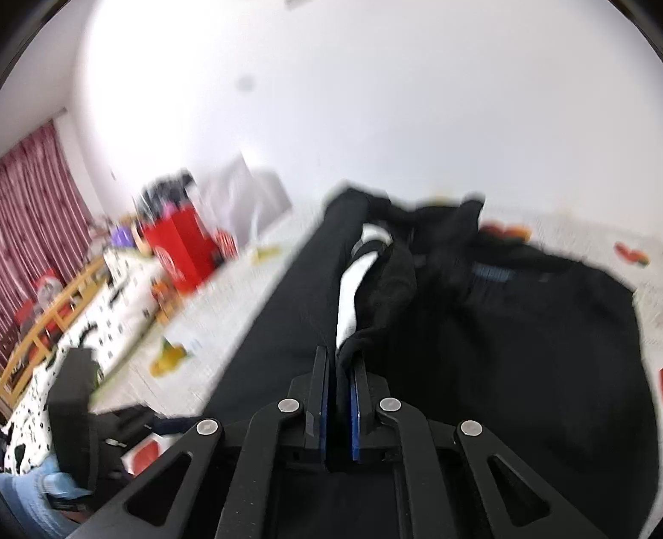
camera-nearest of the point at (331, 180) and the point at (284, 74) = point at (284, 74)
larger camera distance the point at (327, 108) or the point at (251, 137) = point at (251, 137)
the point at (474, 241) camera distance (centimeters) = 28.3
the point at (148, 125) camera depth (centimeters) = 66.9
